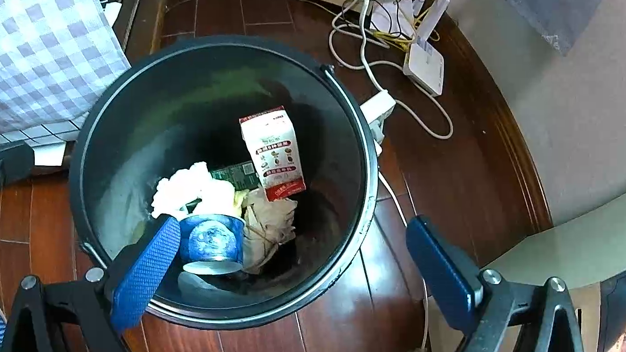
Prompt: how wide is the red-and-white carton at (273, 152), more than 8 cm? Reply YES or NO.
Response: NO

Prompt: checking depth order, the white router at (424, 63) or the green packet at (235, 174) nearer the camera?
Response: The green packet is the nearer one.

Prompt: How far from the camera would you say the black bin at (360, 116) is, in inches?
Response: I'd say 8.5 in.

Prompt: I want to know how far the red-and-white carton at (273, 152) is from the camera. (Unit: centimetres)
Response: Approximately 28.8 cm.

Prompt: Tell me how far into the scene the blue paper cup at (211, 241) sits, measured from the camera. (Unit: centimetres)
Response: Depth: 25.8 cm.

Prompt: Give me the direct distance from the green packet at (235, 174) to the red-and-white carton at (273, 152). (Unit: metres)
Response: Straight line: 0.113 m.

